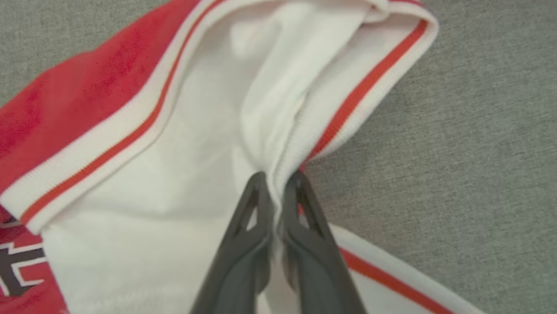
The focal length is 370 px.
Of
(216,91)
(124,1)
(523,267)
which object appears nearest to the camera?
(216,91)

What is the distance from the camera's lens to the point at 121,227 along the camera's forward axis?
13.5cm

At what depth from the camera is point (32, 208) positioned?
0.428 ft

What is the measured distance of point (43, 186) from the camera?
13.1 centimetres

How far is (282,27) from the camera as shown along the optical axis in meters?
0.103

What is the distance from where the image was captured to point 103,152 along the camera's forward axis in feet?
0.434

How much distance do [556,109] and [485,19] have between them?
48mm

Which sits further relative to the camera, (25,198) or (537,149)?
(537,149)

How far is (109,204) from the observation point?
0.135 m

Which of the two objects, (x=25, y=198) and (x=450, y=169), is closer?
(x=25, y=198)

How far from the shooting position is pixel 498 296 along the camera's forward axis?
0.482 feet

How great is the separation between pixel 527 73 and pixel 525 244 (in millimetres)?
71

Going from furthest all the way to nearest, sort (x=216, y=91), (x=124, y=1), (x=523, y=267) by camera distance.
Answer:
(x=124, y=1) > (x=523, y=267) > (x=216, y=91)

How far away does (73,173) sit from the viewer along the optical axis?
5.20 inches

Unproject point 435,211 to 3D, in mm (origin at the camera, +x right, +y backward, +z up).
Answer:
(64, -153, -22)

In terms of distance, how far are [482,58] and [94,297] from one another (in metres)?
0.184

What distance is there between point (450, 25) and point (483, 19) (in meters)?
0.015

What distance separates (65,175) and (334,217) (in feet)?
0.345

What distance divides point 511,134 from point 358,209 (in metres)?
0.070

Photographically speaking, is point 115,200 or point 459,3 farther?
point 459,3

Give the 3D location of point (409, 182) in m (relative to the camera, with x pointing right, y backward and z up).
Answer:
(0.054, -0.155, -0.011)

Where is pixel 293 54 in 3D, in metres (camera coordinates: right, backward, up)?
(0.004, -0.102, 0.028)

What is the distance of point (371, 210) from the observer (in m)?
0.154
